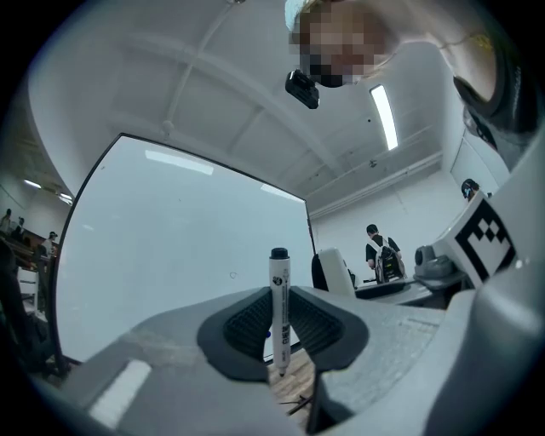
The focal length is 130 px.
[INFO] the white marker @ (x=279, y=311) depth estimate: 9.7 cm
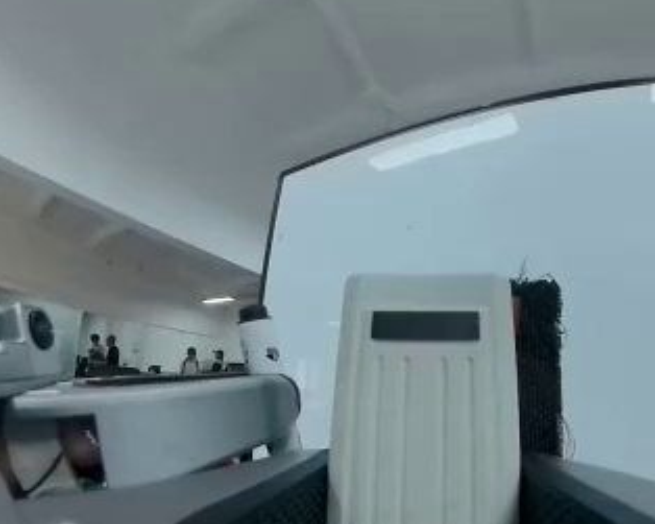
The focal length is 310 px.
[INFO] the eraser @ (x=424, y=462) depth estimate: 6.6 cm
